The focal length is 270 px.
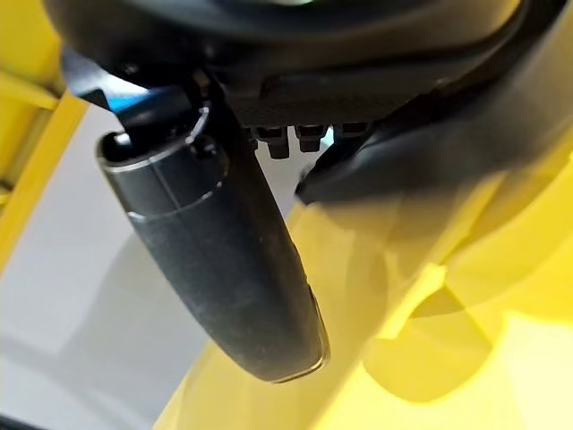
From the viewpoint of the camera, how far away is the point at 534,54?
0.071 meters

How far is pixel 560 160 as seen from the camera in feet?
0.228

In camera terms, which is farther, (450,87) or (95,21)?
(450,87)

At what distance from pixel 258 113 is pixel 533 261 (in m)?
0.102

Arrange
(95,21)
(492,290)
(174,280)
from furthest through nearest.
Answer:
(492,290) > (174,280) > (95,21)

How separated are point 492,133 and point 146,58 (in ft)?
0.322

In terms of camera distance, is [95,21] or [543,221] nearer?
[95,21]

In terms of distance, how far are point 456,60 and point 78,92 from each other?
0.243 ft

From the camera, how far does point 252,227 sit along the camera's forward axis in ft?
0.199

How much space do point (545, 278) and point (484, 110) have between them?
6.3cm

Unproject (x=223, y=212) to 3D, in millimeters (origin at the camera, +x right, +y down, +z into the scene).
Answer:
(-13, -2, 56)

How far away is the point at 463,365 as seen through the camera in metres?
0.097

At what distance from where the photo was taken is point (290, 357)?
0.261 feet

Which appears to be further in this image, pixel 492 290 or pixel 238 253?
pixel 492 290

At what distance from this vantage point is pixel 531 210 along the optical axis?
0.251 feet

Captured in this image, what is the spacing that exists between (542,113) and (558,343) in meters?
0.092

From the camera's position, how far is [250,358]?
75 millimetres

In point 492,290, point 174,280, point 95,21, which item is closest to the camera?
point 95,21

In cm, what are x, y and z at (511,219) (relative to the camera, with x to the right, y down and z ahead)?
(6.4, -0.1, 7.6)

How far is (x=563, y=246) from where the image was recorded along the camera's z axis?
0.093 m

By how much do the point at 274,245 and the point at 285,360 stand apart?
0.038 meters

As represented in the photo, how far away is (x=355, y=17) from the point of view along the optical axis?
44 millimetres

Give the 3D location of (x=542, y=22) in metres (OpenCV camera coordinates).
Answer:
(0.063, -0.049, 0.064)
